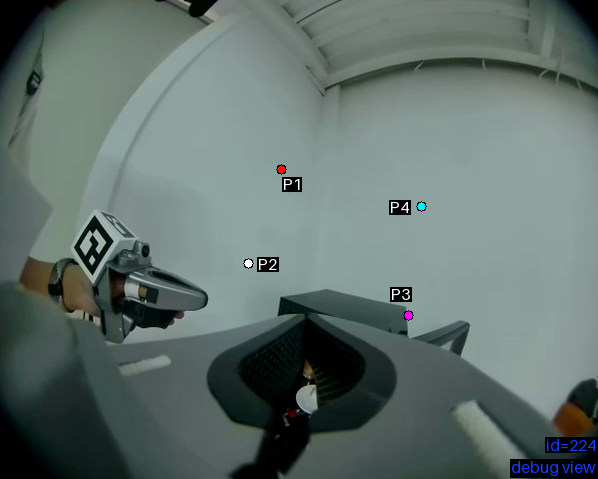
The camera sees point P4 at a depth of 63 cm.
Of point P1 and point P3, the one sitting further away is point P1.
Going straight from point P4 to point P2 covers 90 cm.
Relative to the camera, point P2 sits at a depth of 73 cm.
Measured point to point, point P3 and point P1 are 101 cm apart.
